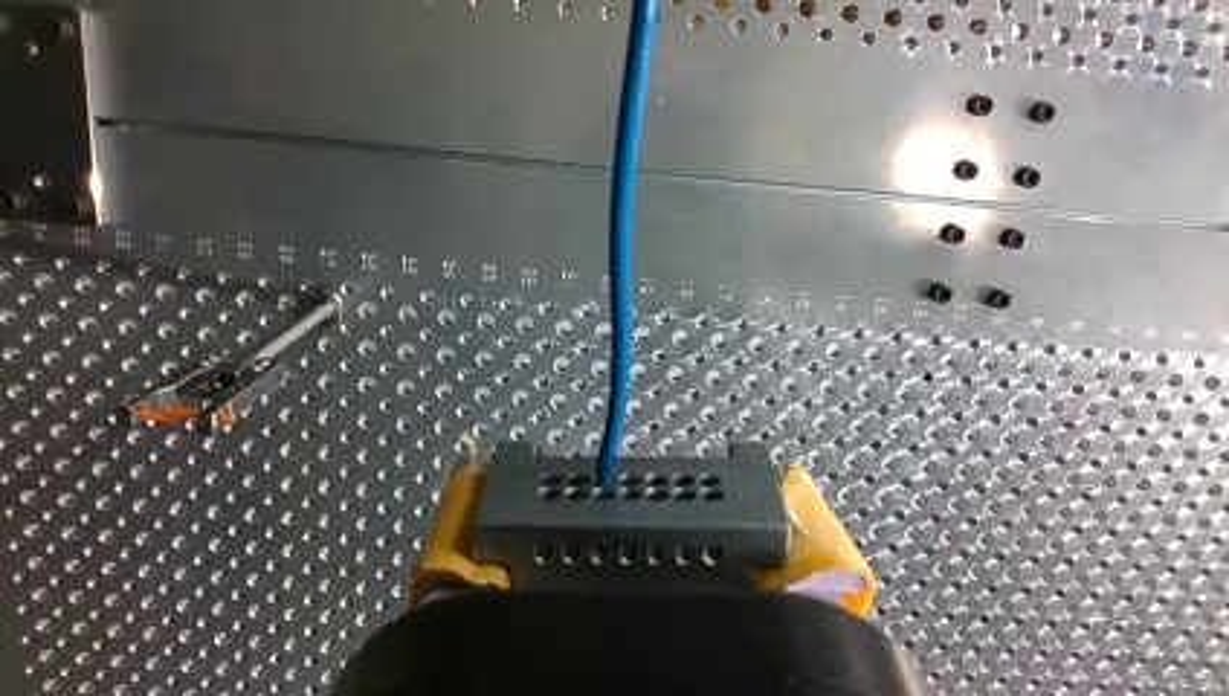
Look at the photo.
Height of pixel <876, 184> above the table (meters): 0.000
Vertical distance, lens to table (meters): 0.433
